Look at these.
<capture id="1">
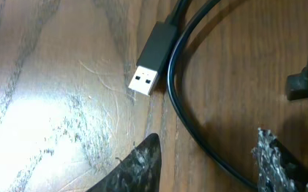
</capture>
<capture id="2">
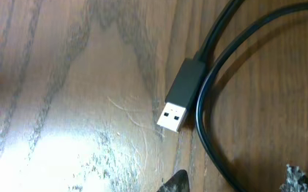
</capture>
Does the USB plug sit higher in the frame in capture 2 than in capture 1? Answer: No
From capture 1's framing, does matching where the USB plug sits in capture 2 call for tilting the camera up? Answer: Yes
